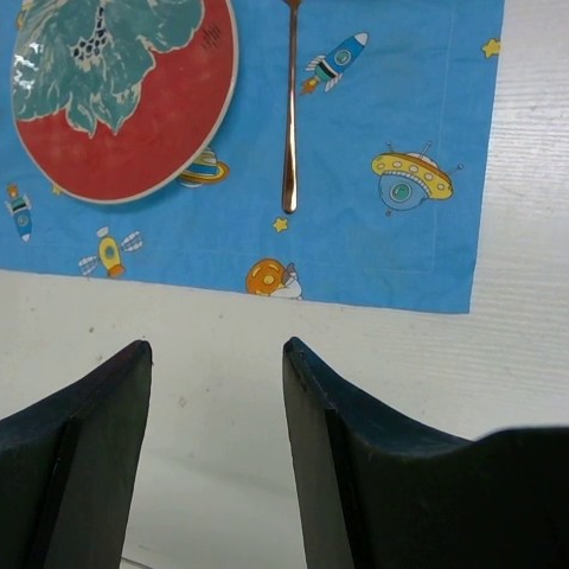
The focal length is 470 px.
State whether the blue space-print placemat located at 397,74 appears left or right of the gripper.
right
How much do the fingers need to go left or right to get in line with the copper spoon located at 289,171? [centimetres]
right by 5.0
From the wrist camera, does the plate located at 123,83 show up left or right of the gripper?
left
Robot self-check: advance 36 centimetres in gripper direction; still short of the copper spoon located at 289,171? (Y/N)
N
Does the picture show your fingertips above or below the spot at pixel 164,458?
above
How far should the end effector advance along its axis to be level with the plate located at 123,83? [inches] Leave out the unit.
11.9
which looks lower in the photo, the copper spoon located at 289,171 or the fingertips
the fingertips
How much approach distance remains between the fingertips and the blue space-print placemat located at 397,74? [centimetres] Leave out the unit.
23.8
